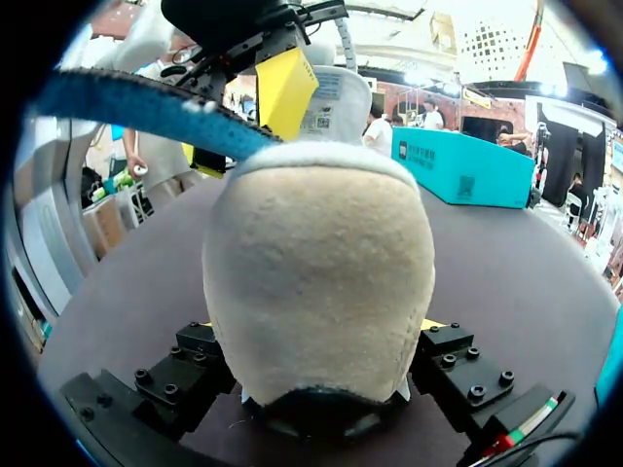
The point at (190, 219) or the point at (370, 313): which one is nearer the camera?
The point at (370, 313)
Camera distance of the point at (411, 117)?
173.1 inches
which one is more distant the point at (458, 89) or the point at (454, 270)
The point at (458, 89)
